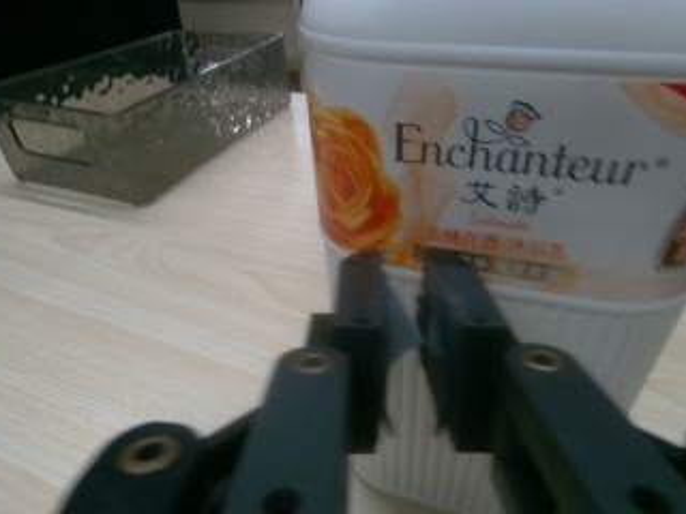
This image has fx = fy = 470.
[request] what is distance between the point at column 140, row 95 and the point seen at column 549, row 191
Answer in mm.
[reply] roughly 524 mm
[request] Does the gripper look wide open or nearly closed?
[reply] Nearly closed
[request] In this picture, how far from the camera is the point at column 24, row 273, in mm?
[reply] roughly 310 mm
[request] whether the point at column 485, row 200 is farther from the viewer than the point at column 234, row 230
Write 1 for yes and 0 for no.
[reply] 0
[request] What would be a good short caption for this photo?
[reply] Robot gripper facing an Enchanteur container
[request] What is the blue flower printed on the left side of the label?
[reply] The flower on the label is orange, not blue, and it looks like a rose.
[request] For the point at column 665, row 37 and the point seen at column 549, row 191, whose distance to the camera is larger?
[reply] the point seen at column 549, row 191
